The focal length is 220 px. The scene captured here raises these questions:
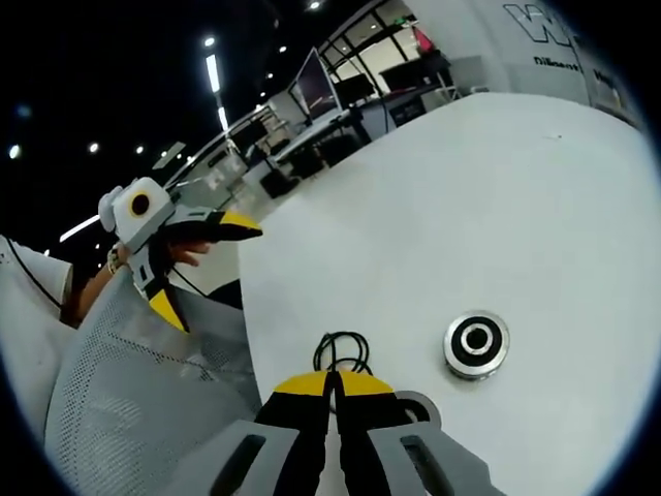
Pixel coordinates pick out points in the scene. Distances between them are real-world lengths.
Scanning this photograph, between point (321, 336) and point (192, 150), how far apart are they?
210.45 inches

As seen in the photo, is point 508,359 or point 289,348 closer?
point 508,359

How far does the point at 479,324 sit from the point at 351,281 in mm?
132

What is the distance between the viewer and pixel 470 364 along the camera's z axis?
93 mm

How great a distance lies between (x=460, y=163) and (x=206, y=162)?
5.241m

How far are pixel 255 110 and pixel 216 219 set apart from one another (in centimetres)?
492.6

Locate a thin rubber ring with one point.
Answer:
[341,351]

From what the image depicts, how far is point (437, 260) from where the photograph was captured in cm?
17.8

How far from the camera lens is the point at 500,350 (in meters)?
0.086

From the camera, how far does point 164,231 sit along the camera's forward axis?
0.194 m

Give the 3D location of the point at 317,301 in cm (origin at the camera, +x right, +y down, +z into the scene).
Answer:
(-1.6, 3.9, 22.0)

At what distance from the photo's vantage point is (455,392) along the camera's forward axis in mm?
100

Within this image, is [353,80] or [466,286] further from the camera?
[353,80]

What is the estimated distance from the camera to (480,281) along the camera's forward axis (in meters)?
0.141

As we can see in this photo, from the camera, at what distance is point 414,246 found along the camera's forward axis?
0.203 m

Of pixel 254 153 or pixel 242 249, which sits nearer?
pixel 242 249

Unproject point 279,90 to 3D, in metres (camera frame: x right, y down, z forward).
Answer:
(-1.135, -3.634, 3.440)

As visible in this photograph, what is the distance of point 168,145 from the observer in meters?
2.884
